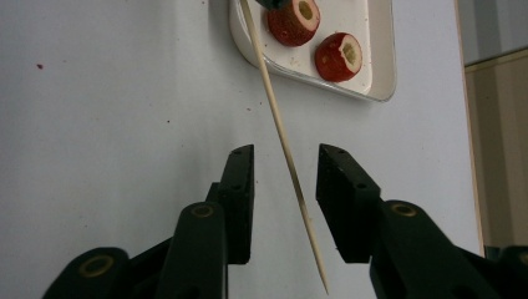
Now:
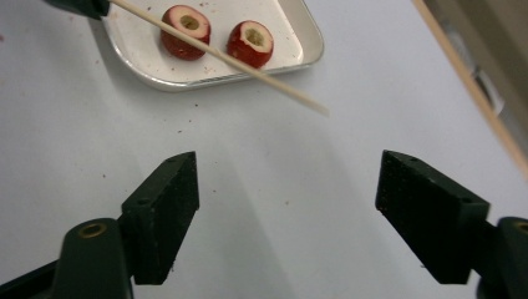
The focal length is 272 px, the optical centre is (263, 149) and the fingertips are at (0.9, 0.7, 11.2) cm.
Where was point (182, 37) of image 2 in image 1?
[297, 22]
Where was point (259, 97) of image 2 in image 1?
[323, 109]
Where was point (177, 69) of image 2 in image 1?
[269, 47]
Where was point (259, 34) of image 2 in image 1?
[353, 52]
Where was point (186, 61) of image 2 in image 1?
[279, 44]
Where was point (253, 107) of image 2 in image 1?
[315, 116]
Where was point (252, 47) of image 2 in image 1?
[344, 62]
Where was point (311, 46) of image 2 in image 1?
[383, 84]
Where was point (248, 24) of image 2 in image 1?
[349, 38]
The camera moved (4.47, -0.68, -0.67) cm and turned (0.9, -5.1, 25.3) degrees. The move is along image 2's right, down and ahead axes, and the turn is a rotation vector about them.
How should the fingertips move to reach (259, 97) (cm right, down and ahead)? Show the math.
Match in image 1: (323, 109)
Lens distortion: small
Corrected for the turn = (323, 109) rotated by (-0.9, 5.1, -25.3) degrees = (325, 85)
Shift in x = 325 − 259 = 66 px
Pixels from centre = 325 − 263 = 62 px
Depth = (focal length × move right − pixels from centre × move ahead) / shift = (272 × 4.47 − 62 × (-0.67)) / 66 = (1215.84 − (-41.54)) / 66 = 1257.38 / 66 = 19.1 cm
Right of the camera = (x − centre x) × depth / focal length = (259 − 263) × 19.1 / 272 = -0.3 cm
Down from the camera = (y − centre y) × depth / focal length = (97 − 149) × 19.1 / 272 = -3.7 cm
From the fingertips = (right, down, depth) − fingertips = (-0.3, -3.7, 19.1) − (0.9, 0.7, 11.2) = (-1.2, -4.4, 7.9) cm
Would closing now pinch that exact spot? no
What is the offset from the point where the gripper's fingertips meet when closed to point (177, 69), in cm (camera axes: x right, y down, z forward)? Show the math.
Match in image 1: (269, 47)
Lens distortion: small
Corrected for the turn = (269, 47) rotated by (-0.9, 5.1, -25.3) degrees = (249, 54)
Shift in x = 249 − 177 = 72 px
Pixels from centre = 249 − 263 = -14 px
Depth = (focal length × move right − pixels from centre × move ahead) / shift = (272 × 4.47 − (-14) × (-0.67)) / 72 = (1215.84 − 9.38) / 72 = 1206.46 / 72 = 16.8 cm
Right of the camera = (x − centre x) × depth / focal length = (177 − 263) × 16.8 / 272 = -5.3 cm
Down from the camera = (y − centre y) × depth / focal length = (69 − 149) × 16.8 / 272 = -4.9 cm
From the fingertips = (right, down, depth) − fingertips = (-5.3, -4.9, 16.8) − (0.9, 0.7, 11.2) = (-6.2, -5.6, 5.6) cm
Would closing now pinch that exact spot? no
